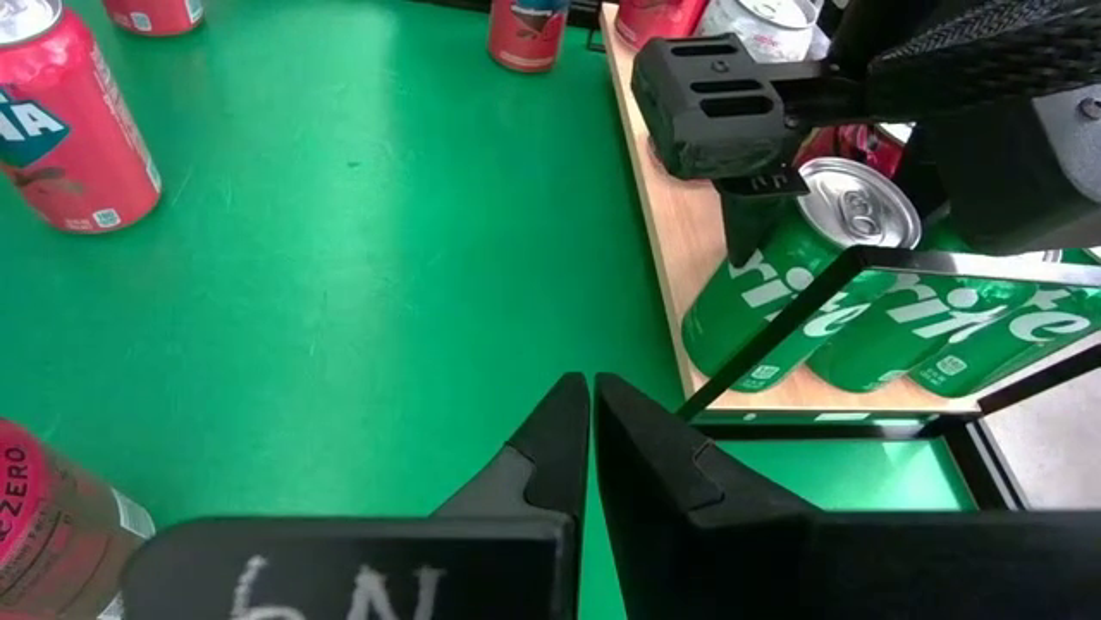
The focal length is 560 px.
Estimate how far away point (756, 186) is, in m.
0.190
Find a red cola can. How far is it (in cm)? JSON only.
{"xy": [522, 35], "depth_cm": 46.8}
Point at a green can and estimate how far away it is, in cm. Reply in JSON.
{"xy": [854, 209], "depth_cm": 22.7}
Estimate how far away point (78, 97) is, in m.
0.264
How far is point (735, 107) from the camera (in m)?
0.167
